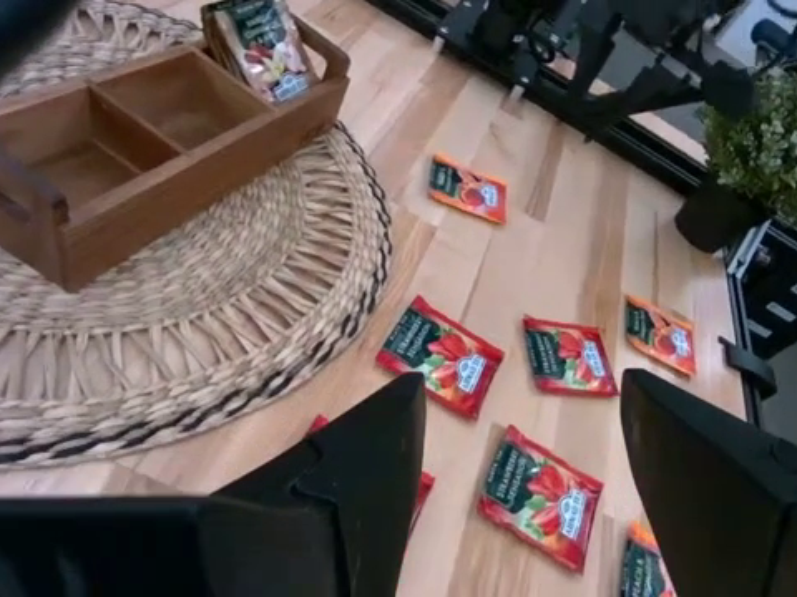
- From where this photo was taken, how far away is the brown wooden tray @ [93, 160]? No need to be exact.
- It's about 32 cm away.
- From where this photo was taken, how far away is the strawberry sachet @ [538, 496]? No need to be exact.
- It's about 33 cm away.
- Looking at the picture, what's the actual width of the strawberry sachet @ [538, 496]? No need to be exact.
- About 7 cm, judging by the image.
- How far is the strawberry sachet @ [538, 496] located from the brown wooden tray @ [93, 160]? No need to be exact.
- Estimated: 33 cm.
